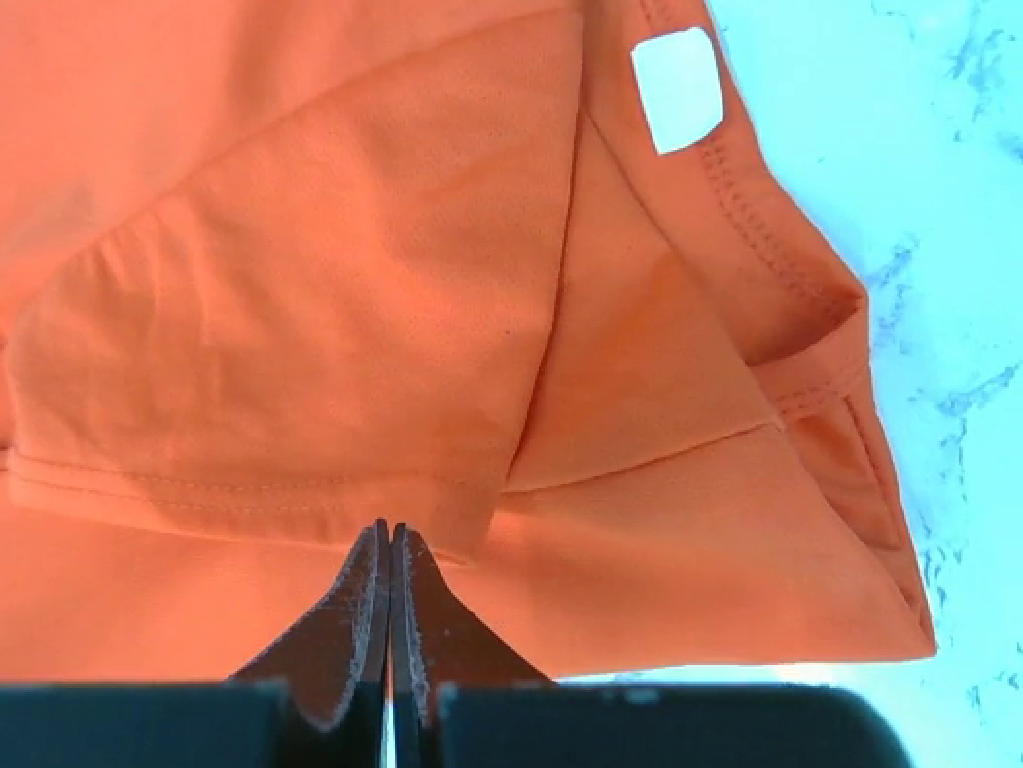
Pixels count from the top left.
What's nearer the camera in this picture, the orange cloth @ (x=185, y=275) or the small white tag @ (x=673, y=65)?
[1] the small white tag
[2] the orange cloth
[1]
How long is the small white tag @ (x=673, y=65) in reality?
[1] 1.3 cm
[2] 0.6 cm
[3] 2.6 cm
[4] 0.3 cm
[3]
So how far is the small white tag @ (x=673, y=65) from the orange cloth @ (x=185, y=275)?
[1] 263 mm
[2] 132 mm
[2]
